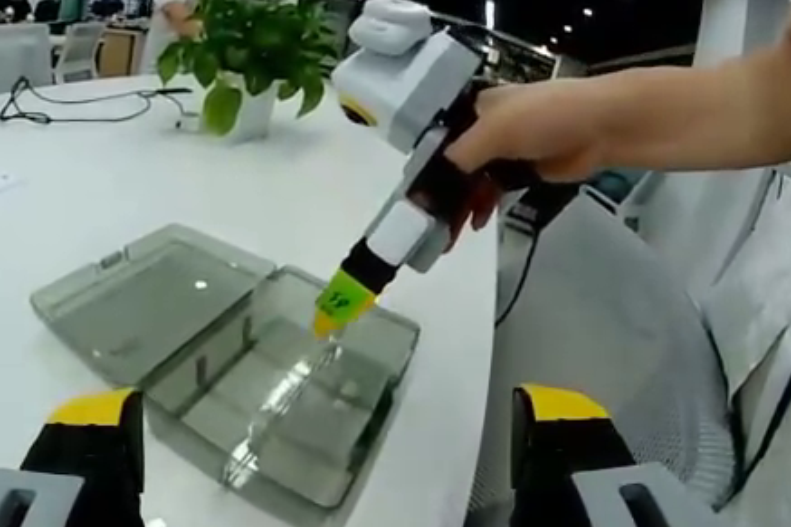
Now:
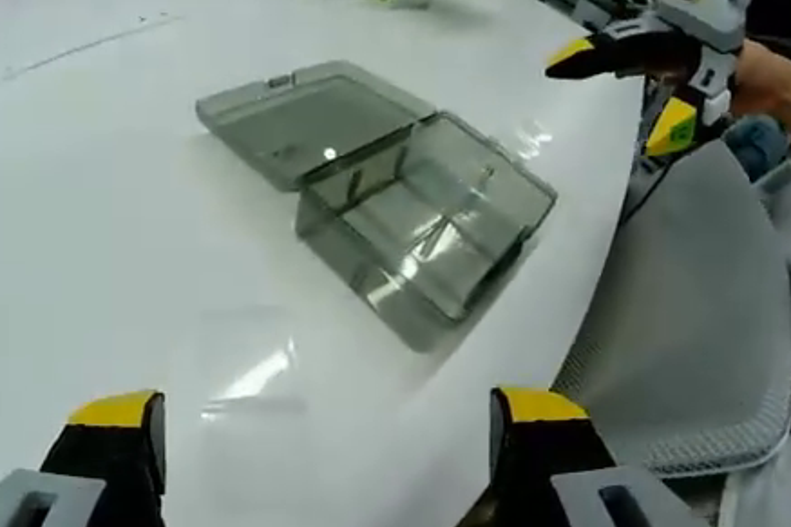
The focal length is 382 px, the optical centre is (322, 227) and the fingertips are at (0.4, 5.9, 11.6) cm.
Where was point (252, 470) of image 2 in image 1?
out of view
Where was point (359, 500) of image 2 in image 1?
out of view
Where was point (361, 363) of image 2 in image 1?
out of view
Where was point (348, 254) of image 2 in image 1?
[207, 456]
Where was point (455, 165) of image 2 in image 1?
[307, 319]
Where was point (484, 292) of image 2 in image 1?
[365, 453]
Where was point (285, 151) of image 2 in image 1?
[123, 348]
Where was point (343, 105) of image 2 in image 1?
[181, 276]
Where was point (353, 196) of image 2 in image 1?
[203, 381]
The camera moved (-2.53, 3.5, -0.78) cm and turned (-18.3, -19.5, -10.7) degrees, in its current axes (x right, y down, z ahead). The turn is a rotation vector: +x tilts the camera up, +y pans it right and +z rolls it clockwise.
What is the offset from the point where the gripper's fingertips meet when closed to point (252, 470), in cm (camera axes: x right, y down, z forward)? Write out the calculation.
Same point in image 1: out of view, so can't triangulate
Depth ≈ 15.1 cm
Right of the camera ≈ -3.3 cm
Down from the camera ≈ 11.4 cm
Offset = (right, down, depth) - fingertips = (-3.3, 11.4, 15.1) - (0.4, 5.9, 11.6) = (-3.7, 5.5, 3.5) cm
If I closed now, would that point be between the fingertips? no
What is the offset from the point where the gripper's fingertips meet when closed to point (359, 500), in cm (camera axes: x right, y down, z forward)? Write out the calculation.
Same point in image 1: out of view, so can't triangulate
Depth ≈ 14.8 cm
Right of the camera ≈ 1.7 cm
Down from the camera ≈ 13.1 cm
Offset = (right, down, depth) - fingertips = (1.7, 13.1, 14.8) - (0.4, 5.9, 11.6) = (1.3, 7.2, 3.2) cm
If I closed now, would that point be between the fingertips? no
